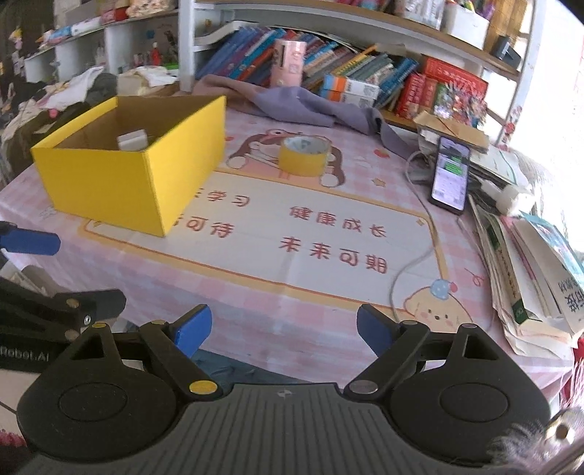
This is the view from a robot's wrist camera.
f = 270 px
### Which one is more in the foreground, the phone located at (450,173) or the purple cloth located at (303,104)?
the phone

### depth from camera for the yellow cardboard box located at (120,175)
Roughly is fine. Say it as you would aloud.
twenty-five centimetres

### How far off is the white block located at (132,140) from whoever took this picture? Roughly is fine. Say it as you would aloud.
thirty-eight centimetres

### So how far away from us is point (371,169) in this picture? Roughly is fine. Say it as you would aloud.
forty-nine centimetres

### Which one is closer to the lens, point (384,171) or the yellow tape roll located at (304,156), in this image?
the yellow tape roll located at (304,156)

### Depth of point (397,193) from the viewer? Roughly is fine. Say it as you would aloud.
forty-four centimetres

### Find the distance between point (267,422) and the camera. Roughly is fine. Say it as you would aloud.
five centimetres

